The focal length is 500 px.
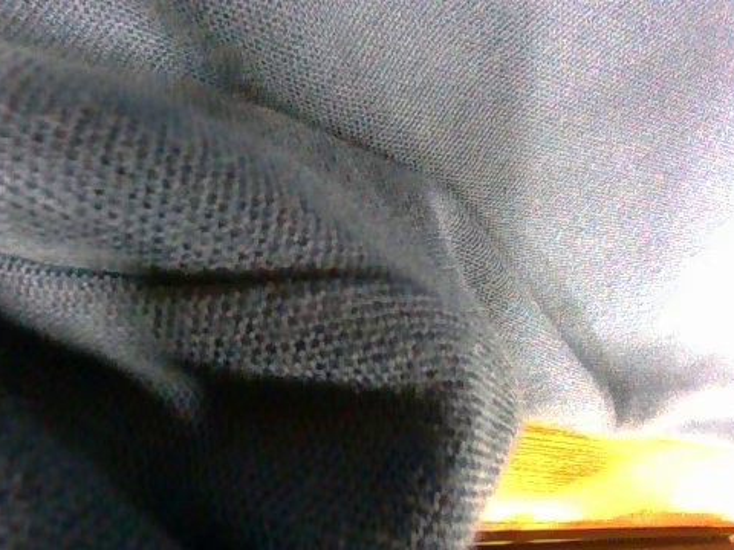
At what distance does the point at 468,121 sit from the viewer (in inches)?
4.20

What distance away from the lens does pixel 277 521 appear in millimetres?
63

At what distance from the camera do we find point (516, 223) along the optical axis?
130mm

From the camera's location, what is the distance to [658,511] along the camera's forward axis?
337 mm

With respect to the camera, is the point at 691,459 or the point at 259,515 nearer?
the point at 259,515

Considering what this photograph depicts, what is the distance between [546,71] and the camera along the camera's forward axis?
0.11 m

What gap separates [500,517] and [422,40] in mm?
239

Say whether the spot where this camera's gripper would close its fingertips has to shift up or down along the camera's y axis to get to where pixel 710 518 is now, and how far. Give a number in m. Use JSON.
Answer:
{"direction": "down", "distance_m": 0.153}

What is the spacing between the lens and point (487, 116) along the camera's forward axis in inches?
4.25

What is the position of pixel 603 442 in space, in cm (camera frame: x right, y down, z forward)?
(11.1, 7.9, 23.8)

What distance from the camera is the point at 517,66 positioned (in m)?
0.10

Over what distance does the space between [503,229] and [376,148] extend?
45 millimetres

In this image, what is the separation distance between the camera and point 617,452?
0.827ft

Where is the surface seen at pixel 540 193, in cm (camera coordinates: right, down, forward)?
(4.3, -2.1, 12.7)

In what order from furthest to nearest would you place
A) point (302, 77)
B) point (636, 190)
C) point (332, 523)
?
point (636, 190) → point (302, 77) → point (332, 523)

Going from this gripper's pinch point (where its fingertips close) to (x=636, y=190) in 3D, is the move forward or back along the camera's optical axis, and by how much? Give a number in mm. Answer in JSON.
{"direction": "forward", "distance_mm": 43}

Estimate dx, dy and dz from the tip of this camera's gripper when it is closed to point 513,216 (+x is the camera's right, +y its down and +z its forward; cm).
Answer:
(4.3, -4.9, 3.3)

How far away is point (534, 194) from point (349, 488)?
0.297 feet

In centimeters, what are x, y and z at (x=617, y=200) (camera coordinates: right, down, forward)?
(6.7, -2.0, 13.7)

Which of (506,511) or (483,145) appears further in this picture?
(506,511)

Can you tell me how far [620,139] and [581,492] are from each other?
21.4cm

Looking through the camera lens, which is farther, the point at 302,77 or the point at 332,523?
the point at 302,77

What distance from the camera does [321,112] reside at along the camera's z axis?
0.303ft

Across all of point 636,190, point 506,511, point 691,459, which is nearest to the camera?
point 636,190

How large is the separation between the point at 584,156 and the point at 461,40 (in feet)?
0.16

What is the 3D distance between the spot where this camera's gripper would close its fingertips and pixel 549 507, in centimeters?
22.2
